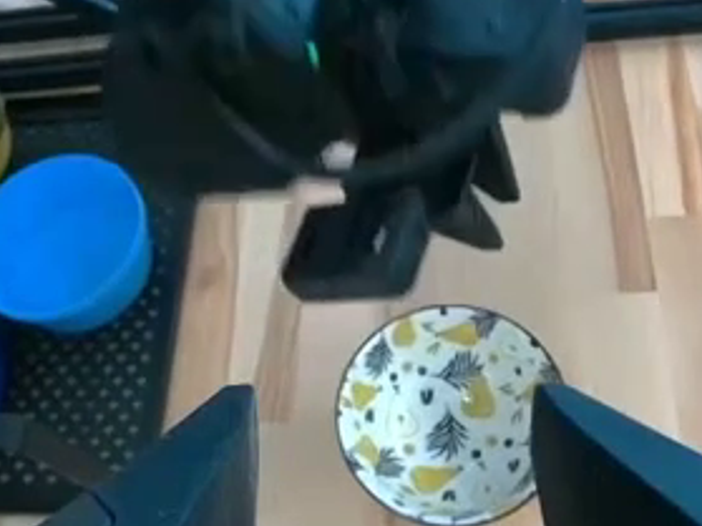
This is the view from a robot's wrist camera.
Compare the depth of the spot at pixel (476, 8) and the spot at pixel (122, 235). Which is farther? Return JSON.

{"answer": "spot at pixel (122, 235)"}

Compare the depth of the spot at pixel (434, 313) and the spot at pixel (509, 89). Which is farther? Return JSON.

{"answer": "spot at pixel (434, 313)"}

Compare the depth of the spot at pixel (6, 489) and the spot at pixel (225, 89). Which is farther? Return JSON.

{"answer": "spot at pixel (6, 489)"}

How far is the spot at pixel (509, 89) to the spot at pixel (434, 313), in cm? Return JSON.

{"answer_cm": 20.8}

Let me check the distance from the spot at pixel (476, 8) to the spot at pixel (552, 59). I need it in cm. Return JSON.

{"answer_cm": 3.1}

